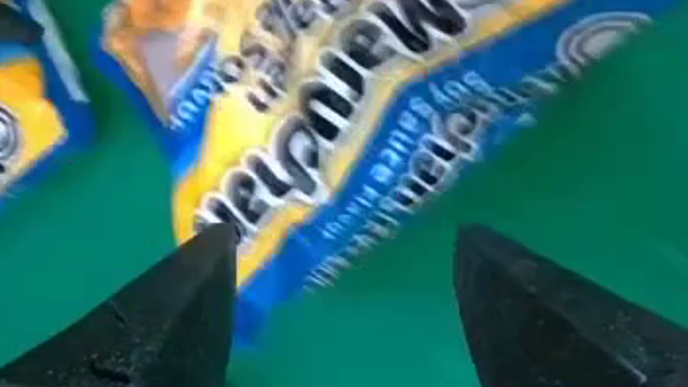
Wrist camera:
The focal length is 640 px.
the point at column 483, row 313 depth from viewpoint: 3.9 inches
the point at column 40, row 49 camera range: 7.7 inches
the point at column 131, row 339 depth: 2.6 inches
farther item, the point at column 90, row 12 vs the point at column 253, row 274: the point at column 90, row 12
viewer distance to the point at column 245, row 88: 5.5 inches
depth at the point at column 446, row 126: 5.2 inches
